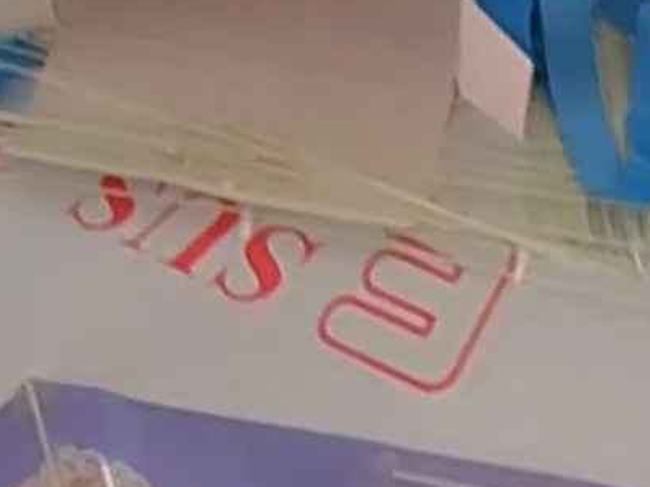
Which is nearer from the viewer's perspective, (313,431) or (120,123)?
(313,431)

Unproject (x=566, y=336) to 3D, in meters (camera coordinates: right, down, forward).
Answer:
(0.108, 0.041, 0.561)

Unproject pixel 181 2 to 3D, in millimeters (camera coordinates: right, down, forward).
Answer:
(-75, -126, 674)

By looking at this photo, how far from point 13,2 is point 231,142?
5.12 inches

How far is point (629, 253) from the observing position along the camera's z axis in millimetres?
575

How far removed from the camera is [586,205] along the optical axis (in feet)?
1.932

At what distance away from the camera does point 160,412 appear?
1.801 ft

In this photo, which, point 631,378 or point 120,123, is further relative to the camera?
point 120,123

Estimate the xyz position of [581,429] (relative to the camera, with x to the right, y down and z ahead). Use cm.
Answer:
(11.1, 8.0, 54.1)

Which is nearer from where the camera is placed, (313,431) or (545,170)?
(313,431)

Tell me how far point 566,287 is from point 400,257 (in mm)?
77

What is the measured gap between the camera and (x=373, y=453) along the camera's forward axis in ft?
1.762

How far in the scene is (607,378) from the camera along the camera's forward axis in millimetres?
552

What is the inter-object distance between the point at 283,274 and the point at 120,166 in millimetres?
98

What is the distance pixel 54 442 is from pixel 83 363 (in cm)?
3.8

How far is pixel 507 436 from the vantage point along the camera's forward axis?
0.541 metres

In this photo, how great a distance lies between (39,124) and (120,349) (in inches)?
5.25

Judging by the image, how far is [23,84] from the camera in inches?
25.41

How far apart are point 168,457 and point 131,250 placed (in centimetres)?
10.6

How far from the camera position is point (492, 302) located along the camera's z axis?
571mm

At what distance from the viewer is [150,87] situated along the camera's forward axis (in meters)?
0.645
